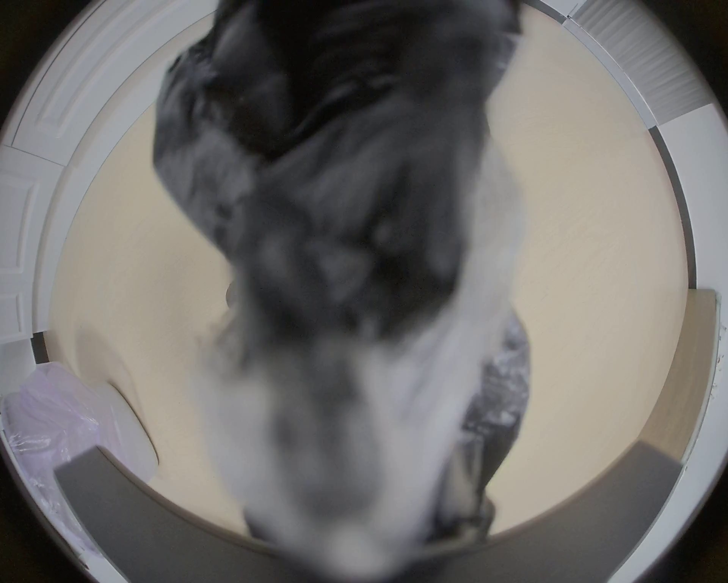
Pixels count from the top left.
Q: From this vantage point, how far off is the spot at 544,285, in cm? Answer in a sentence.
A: Measured from the camera, the spot at 544,285 is 16.3 cm away.
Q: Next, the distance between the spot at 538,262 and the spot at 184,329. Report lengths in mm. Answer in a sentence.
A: From the spot at 538,262 to the spot at 184,329 it is 401 mm.
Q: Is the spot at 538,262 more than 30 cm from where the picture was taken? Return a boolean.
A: false
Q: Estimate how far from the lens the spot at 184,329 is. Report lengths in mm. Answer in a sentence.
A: The range from the camera to the spot at 184,329 is 179 mm.
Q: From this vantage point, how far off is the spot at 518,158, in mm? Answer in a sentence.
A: The spot at 518,158 appears at a camera distance of 155 mm.
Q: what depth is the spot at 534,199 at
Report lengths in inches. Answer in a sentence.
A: The spot at 534,199 lies at roughly 6.2 in from the camera.
